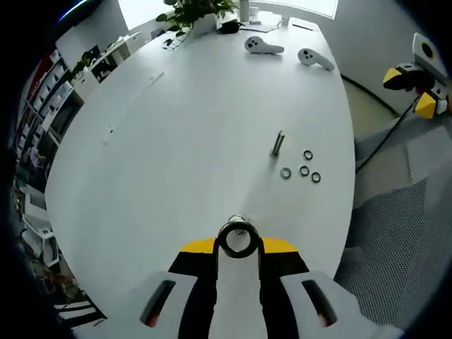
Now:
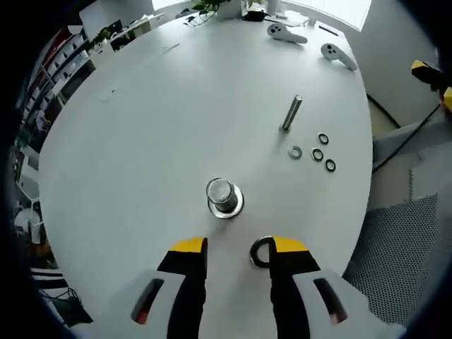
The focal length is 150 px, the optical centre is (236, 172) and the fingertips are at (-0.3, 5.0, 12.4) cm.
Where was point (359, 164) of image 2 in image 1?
[342, 171]
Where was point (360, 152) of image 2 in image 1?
[342, 159]
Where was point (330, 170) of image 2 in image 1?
[316, 181]
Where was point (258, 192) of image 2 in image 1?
[259, 212]
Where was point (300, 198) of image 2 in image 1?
[293, 210]
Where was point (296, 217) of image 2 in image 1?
[291, 227]
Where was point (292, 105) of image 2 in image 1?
[278, 138]
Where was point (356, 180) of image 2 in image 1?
[340, 185]
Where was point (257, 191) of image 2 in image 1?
[258, 212]
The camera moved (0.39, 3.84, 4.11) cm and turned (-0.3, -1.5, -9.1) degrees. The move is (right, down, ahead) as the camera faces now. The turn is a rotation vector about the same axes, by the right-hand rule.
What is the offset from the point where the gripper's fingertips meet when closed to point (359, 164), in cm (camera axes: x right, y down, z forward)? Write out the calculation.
Match in image 1: (342, 171)
Lens distortion: too large to triangulate
Depth ~ 17.8 cm
Right of the camera ~ 19.6 cm
Down from the camera ~ -1.2 cm
Offset = (right, down, depth) - fingertips = (19.6, -1.2, 17.8) - (-0.3, 5.0, 12.4) = (19.9, -6.2, 5.4) cm
Between the fingers? no
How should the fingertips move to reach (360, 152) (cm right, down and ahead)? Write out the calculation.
Match in image 1: (342, 159)
Lens distortion: too large to triangulate
Depth ~ 18.6 cm
Right of the camera ~ 20.8 cm
Down from the camera ~ -3.3 cm
Offset = (right, down, depth) - fingertips = (20.8, -3.3, 18.6) - (-0.3, 5.0, 12.4) = (21.1, -8.3, 6.2) cm
Between the fingers? no
